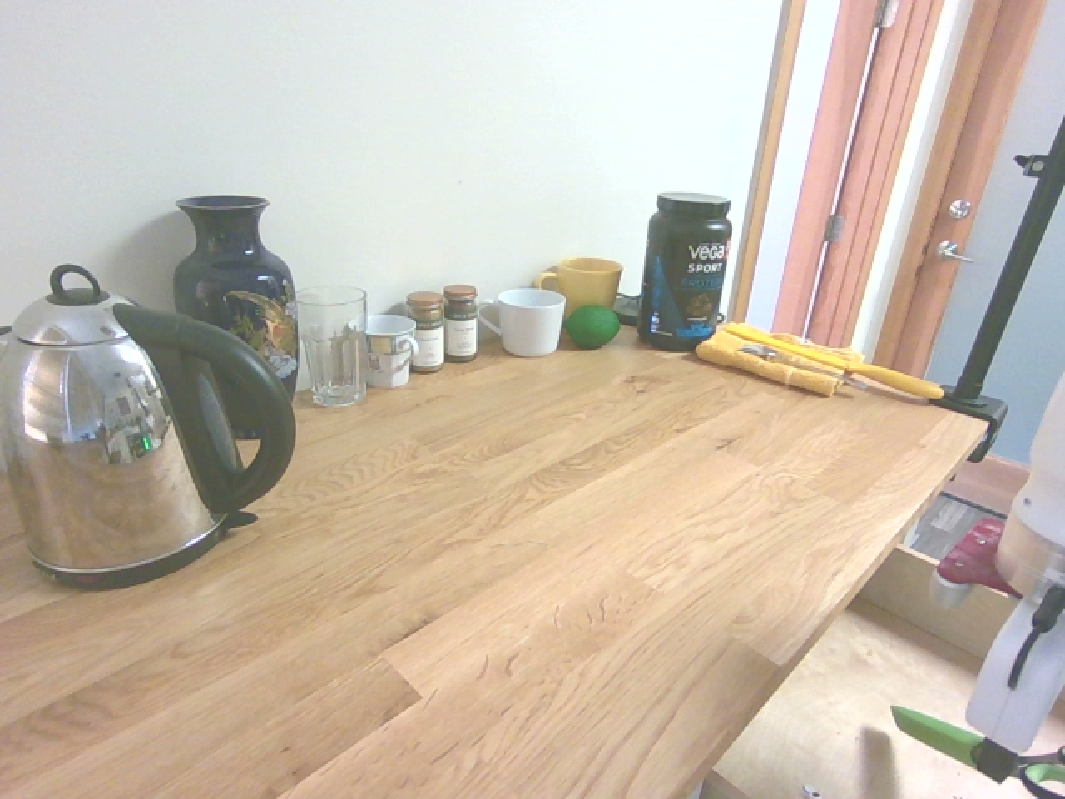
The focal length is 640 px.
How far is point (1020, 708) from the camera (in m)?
0.39
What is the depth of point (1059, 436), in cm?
40.0
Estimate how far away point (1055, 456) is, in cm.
40.3
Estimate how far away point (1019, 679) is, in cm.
38.7
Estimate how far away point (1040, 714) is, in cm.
38.8
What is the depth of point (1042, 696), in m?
0.39
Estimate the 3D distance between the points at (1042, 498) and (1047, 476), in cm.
1.7
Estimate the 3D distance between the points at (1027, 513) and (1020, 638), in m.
0.08
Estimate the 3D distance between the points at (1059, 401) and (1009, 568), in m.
0.12
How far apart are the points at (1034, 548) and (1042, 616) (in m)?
0.05
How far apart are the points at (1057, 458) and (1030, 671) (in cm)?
13.1
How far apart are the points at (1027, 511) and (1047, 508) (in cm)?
1.5
